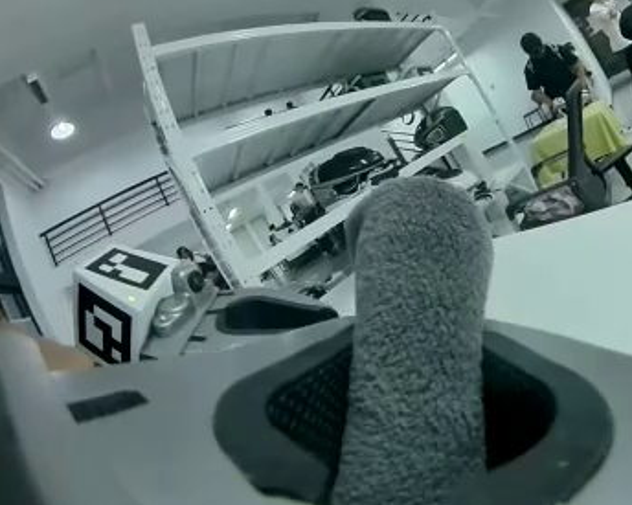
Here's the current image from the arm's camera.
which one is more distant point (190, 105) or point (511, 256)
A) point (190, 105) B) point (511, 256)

A

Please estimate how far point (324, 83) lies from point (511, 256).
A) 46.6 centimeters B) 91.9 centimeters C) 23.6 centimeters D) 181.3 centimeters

D

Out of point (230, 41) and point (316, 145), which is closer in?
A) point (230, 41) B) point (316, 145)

A

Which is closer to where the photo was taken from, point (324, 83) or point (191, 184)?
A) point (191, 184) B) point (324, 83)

A

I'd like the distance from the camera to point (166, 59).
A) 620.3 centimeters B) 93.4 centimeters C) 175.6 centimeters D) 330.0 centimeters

B

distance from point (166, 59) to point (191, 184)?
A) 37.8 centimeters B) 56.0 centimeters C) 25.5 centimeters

B

